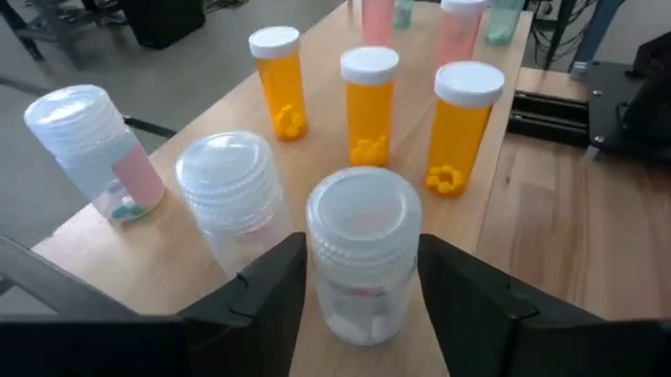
Quick one, camera's view: which side of the white cap at (x=469, y=80) is farther from the gripper, left or right?
right
If the camera were focused on the pink bottle at (x=379, y=38), would switching to the white cap at (x=469, y=80) mean focusing nearer?
yes
For a grab at the centre of this view, which way would the grab be too far relative to the white cap at (x=469, y=80), left or right?
left
